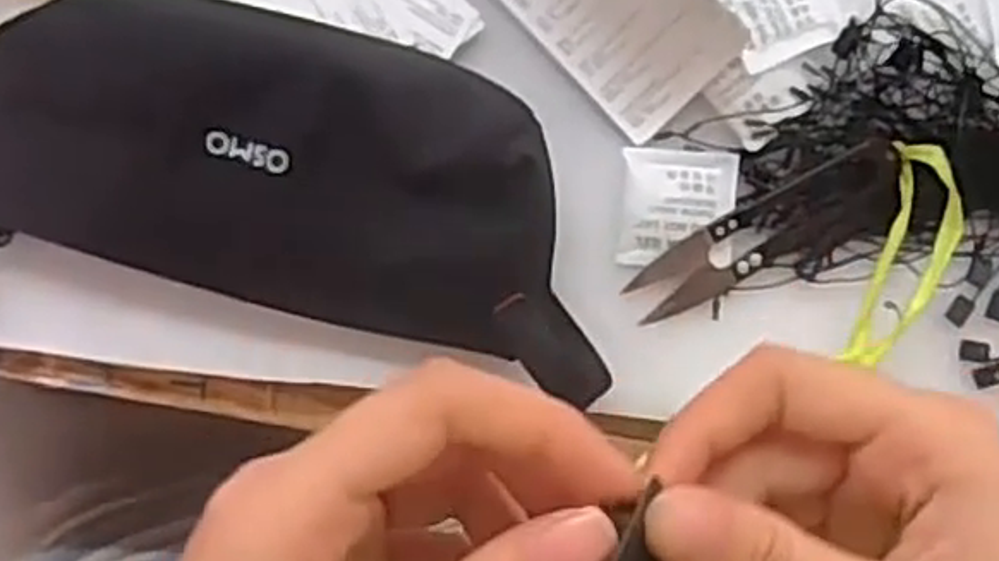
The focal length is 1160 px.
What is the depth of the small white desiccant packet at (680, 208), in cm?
39.8
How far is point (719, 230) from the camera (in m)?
0.389
